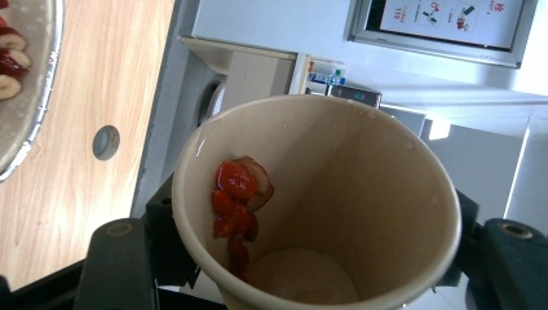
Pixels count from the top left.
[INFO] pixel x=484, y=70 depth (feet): 4
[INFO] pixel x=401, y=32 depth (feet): 4
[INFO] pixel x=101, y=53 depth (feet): 1
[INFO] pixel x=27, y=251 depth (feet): 1
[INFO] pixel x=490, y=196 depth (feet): 7
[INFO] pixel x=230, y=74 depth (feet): 5
